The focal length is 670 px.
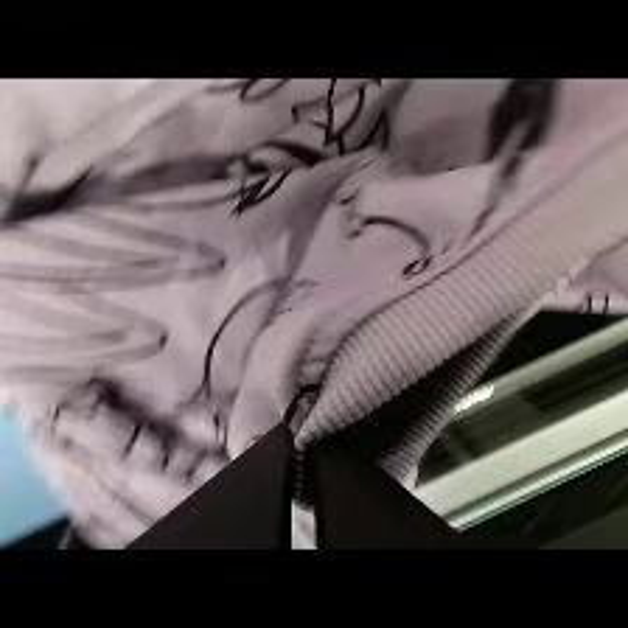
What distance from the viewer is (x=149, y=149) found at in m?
0.304

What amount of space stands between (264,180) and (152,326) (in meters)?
0.086

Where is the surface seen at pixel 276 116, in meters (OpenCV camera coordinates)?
(-0.008, -0.096, 0.308)

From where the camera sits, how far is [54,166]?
11.73 inches

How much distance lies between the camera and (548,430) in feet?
1.322

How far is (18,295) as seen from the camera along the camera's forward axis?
0.307 m

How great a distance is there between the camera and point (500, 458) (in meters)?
0.403

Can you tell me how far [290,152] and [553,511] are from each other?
26.3 cm

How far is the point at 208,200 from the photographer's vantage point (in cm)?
30.8

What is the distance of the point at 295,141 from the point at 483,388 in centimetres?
18.1

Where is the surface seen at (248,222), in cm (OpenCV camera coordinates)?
(-2.1, -4.8, 31.2)

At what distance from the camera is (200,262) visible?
0.313m

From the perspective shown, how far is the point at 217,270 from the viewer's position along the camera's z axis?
315 mm

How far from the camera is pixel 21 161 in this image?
0.294 meters

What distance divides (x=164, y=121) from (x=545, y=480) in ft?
0.992

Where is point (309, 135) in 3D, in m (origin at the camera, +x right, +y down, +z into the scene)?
(0.008, -0.088, 0.313)

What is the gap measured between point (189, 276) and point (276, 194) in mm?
55

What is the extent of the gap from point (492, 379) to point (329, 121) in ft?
0.582
